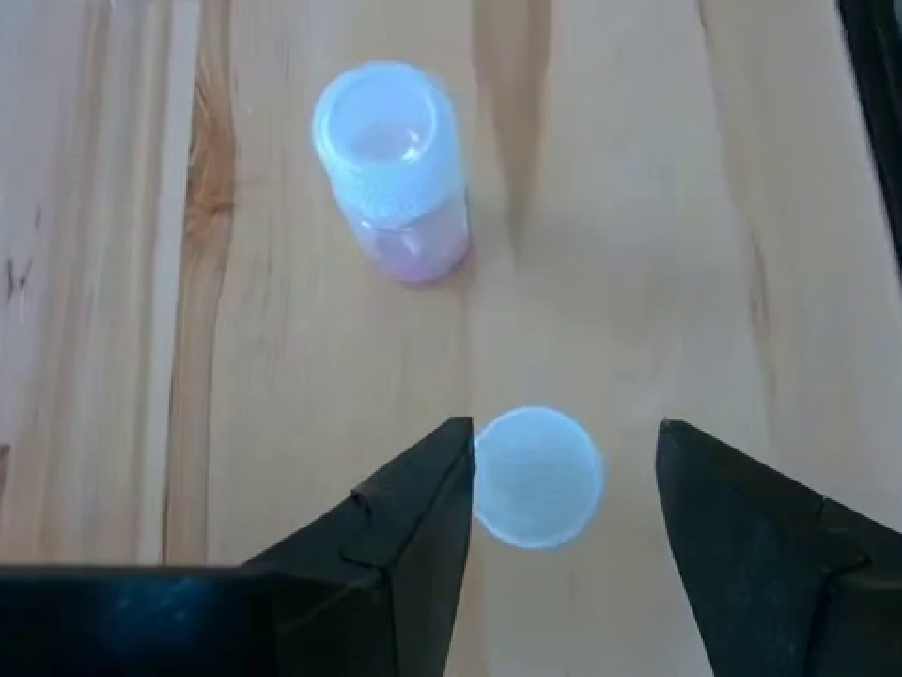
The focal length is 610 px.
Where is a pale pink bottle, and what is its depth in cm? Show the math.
Pixel: (386, 132)
Edge pixels: (331, 183), (461, 163)
Apparent span = sqrt((461 - 331)^2 + (183 - 163)^2) = 132 px
True span: about 3.1 cm
Distance from the camera = focal length * true span / apparent span = 610 * 3.1 / 132 = 14.3 cm
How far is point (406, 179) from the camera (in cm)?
13.9
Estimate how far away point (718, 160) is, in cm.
20.9
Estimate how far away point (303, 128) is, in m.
0.205
